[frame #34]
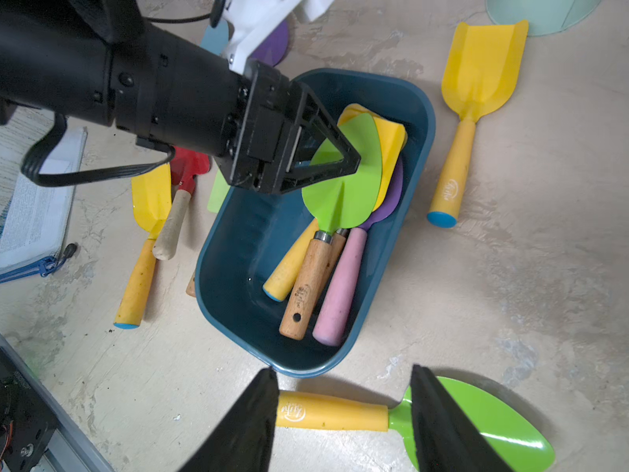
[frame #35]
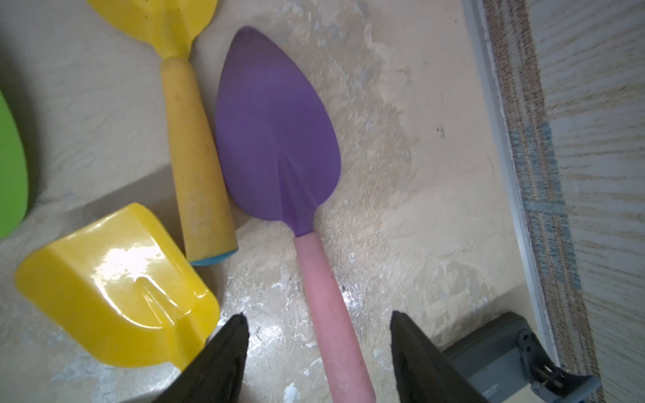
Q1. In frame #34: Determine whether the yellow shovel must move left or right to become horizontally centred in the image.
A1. left

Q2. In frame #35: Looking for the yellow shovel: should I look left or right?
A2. left

